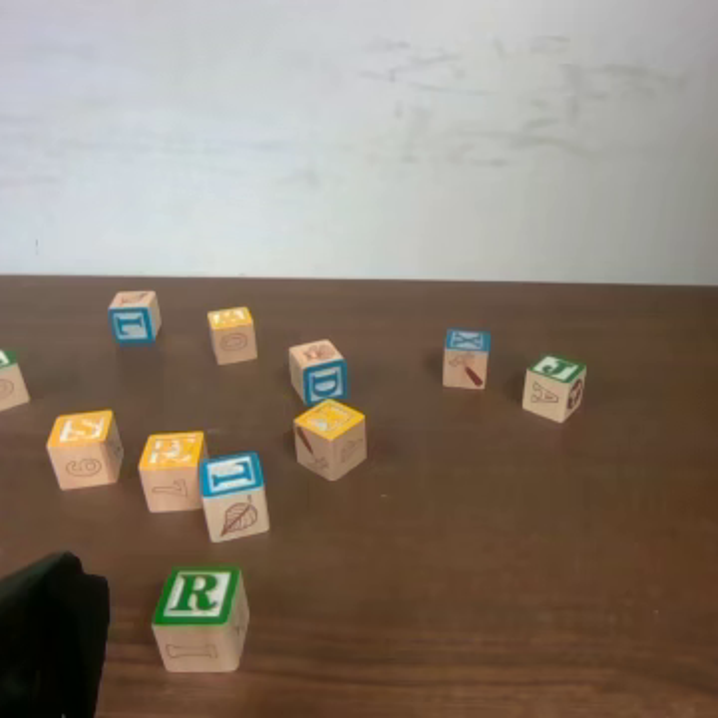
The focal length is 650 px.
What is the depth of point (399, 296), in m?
0.60
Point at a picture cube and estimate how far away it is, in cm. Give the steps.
Pixel: (555, 375)
Endpoints: (546, 416), (562, 360)
Apparent size = √((562 - 546)² + (416 - 360)²) = 58 px
Physical size ≈ 3.8 cm
Depth = focal length · physical size / apparent size = 650 · 3.8 / 58 = 42.6 cm
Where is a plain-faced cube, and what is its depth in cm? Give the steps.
Pixel: (84, 447)
Endpoints: (80, 413), (90, 486)
Apparent size = √((90 - 80)² + (486 - 413)²) = 74 px
Physical size ≈ 4.2 cm
Depth = focal length · physical size / apparent size = 650 · 4.2 / 74 = 36.9 cm
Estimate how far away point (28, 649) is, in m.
0.08
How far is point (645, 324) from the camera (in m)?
0.56
